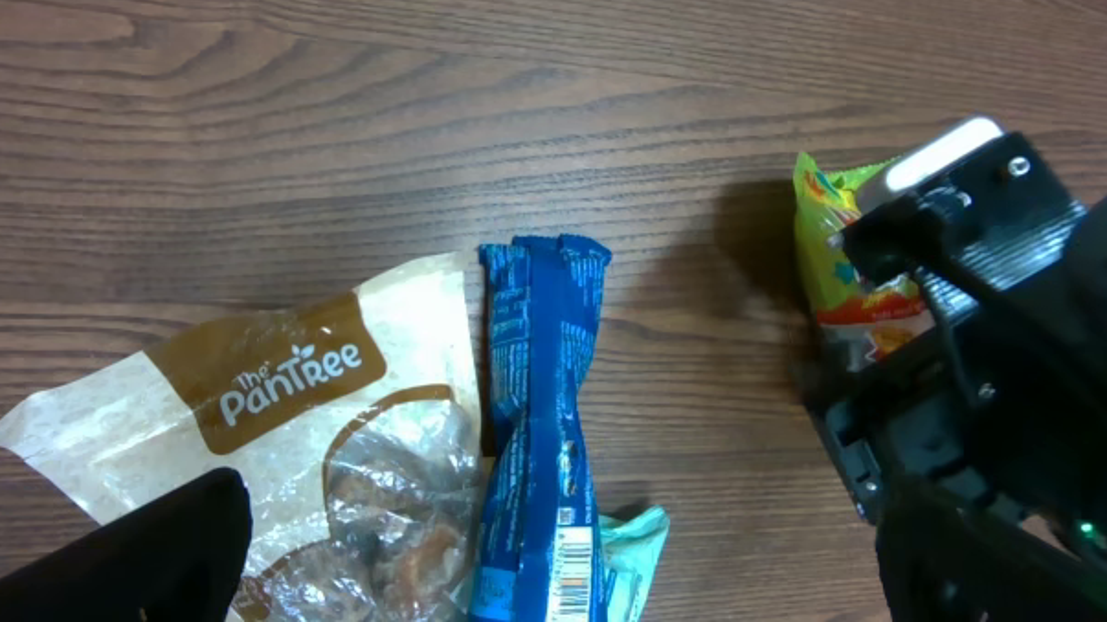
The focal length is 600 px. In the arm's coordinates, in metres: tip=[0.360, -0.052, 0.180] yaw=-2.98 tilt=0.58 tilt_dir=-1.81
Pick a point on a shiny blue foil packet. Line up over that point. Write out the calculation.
Shiny blue foil packet: pixel (538, 567)
Where the gripper would land: (457, 401)
Offset right in the image ≈ 0.028 m
Offset up in the image ≈ -0.059 m
Image right, in the arm's axes = (cos(yaw), sin(yaw)) = (cos(-2.98), sin(-2.98)) = (-0.987, -0.161)
Image up, in the arm's axes = (-sin(yaw), cos(yaw)) = (0.161, -0.987)
Move = offset right * image right + offset up * image up = 0.028 * (-0.987, -0.161) + (-0.059) * (0.161, -0.987) = (-0.037, 0.054) m
Target = tip + move = (0.360, -0.052) + (-0.037, 0.054) = (0.323, 0.002) m
Length of the move = sqrt((-0.037)^2 + 0.054^2) = 0.065 m
Lined up before the move (within 0.02 m)? 0.065 >= 0.02, so no
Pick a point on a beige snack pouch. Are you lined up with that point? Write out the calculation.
Beige snack pouch: pixel (318, 395)
Where the gripper would land: (457, 401)
Offset right in the image ≈ -0.054 m
Offset up in the image ≈ 0.004 m
Image right, in the arm's axes = (cos(yaw), sin(yaw)) = (cos(-2.98), sin(-2.98)) = (-0.987, -0.161)
Image up, in the arm's axes = (-sin(yaw), cos(yaw)) = (0.161, -0.987)
Move = offset right * image right + offset up * image up = -0.054 * (-0.987, -0.161) + 0.004 * (0.161, -0.987) = (0.054, 0.005) m
Target = tip + move = (0.360, -0.052) + (0.054, 0.005) = (0.414, -0.047) m
Length of the move = sqrt(0.054^2 + 0.005^2) = 0.054 m
Lined up (within 0.02 m)? 0.054 >= 0.02, so no
